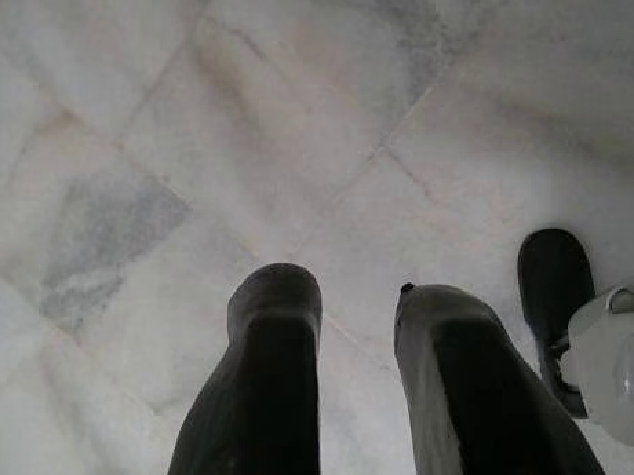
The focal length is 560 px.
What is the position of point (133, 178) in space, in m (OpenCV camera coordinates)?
(-0.238, -0.077, 0.723)

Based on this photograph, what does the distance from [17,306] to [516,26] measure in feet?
2.389

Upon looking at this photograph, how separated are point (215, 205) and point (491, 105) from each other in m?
0.343

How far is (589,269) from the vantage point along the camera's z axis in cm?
59.3

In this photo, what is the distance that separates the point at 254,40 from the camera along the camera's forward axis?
0.679 m

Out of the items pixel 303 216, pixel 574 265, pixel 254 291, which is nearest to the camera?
pixel 254 291

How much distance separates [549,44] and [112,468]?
0.744 meters

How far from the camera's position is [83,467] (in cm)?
74.8

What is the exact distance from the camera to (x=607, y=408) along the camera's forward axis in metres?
0.323

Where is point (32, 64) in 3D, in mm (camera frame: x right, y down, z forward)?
(-393, -240, 767)

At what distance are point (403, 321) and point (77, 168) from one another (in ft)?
2.426

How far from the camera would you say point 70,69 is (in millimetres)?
746

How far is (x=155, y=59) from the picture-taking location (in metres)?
0.711

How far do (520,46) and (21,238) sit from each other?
68.2 cm

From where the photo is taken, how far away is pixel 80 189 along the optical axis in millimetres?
743

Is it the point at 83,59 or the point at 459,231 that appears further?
the point at 83,59

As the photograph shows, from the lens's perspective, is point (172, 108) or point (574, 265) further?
point (172, 108)

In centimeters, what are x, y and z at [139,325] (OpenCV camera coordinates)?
(-22.9, 11.4, 72.3)

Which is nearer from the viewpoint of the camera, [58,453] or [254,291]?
[254,291]

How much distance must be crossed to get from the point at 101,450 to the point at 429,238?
51.2cm

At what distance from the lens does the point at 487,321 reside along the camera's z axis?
0.078 meters

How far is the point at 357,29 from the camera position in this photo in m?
0.650

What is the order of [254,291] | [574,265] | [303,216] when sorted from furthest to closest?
[303,216] > [574,265] > [254,291]
